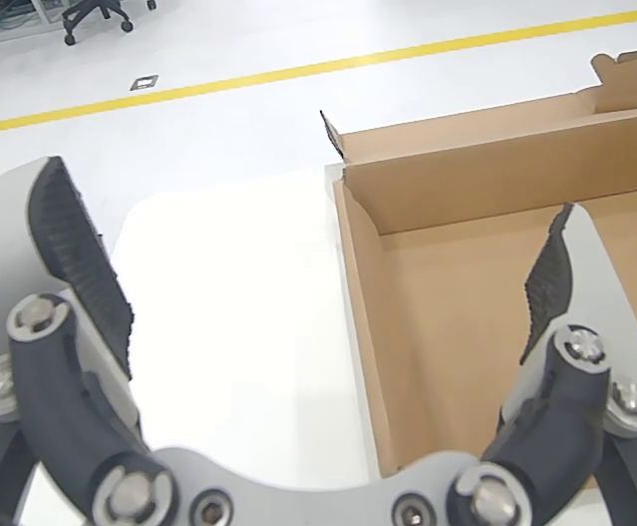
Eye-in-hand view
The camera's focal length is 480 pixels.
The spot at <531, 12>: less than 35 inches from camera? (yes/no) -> No
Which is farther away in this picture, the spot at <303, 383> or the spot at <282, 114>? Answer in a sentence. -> Comparing the spot at <282, 114> and the spot at <303, 383>, the more distant object is the spot at <282, 114>.
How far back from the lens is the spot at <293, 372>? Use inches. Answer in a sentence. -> In camera coordinates, the spot at <293, 372> has a depth of 13.7 inches.
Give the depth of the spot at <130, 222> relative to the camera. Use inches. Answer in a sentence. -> From the viewpoint of this photo, the spot at <130, 222> is 18.7 inches away.
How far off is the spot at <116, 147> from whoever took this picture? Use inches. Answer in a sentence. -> The z-distance from the camera to the spot at <116, 147> is 72.3 inches.
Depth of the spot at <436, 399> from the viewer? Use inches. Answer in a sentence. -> Along the camera's viewing axis, the spot at <436, 399> is 12.3 inches out.
